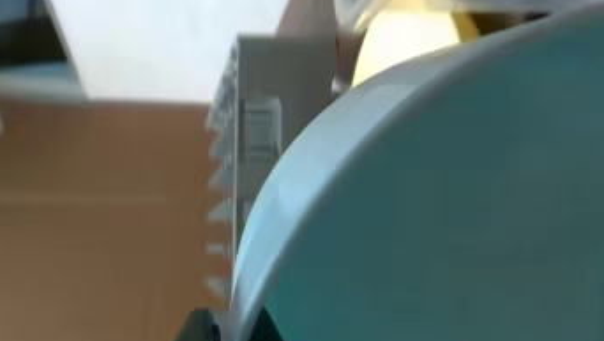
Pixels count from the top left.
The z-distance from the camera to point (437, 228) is 126 millimeters.
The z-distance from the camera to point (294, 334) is 124 millimeters.
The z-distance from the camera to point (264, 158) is 544 millimeters.
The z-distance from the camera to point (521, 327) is 139 millimeters.
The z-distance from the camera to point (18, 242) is 983 millimeters.
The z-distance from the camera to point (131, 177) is 1050 millimeters.
